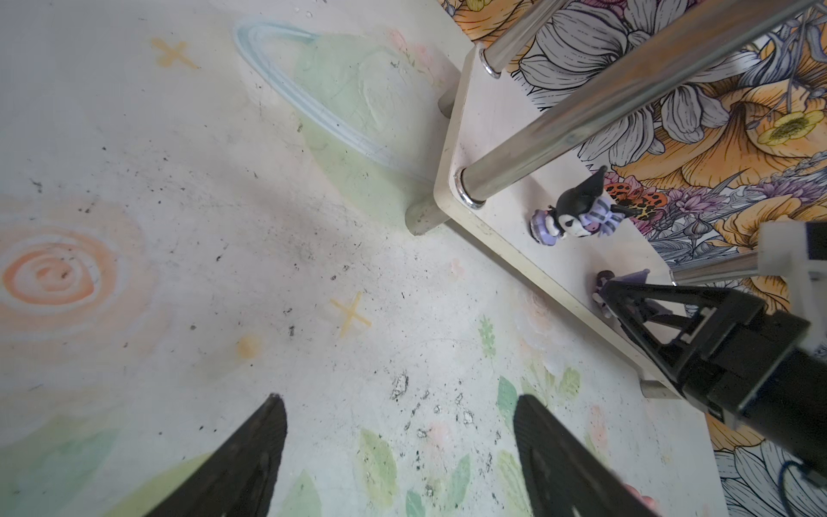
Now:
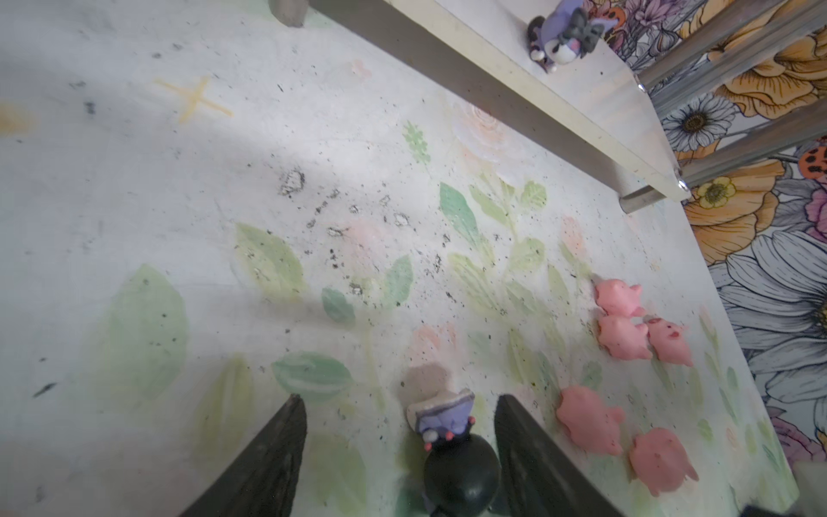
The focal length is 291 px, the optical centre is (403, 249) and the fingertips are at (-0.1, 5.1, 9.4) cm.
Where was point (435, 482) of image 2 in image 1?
out of view
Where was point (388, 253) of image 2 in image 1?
[455, 453]
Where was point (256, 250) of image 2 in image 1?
[370, 454]
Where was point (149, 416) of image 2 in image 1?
out of view
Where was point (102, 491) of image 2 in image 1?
out of view
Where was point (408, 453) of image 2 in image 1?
out of view
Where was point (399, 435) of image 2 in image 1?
out of view
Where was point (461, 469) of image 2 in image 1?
out of view
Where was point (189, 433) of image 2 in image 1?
out of view
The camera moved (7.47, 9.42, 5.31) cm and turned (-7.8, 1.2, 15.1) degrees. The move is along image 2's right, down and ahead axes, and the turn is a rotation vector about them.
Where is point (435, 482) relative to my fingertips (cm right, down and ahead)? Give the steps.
In image 1: out of view, so can't triangulate
Depth ≈ 12.6 cm
Right of the camera ≈ 1.4 cm
Down from the camera ≈ 9.5 cm
From the fingertips = (right, down, depth) - fingertips = (1.4, 9.5, 12.6) - (-0.1, 5.1, 9.4) = (1.5, 4.4, 3.2) cm
If I closed now, would that point be between the fingertips? no
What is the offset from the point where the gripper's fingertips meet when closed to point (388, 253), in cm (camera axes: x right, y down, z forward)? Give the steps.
In image 1: (455, 453)
Lens distortion: small, but non-square pixels can throw off triangulation
Depth ≈ 17.9 cm
Right of the camera = (x - centre x) · depth / focal length = (388 - 403) · 17.9 / 291 = -0.9 cm
Down from the camera = (y - centre y) · depth / focal length = (253 - 249) · 17.9 / 291 = 0.2 cm
From the fingertips = (right, down, depth) - fingertips = (-0.9, 0.2, 17.9) - (-0.1, 5.1, 9.4) = (-0.8, -4.9, 8.5) cm
If I closed now, would that point be between the fingertips? no
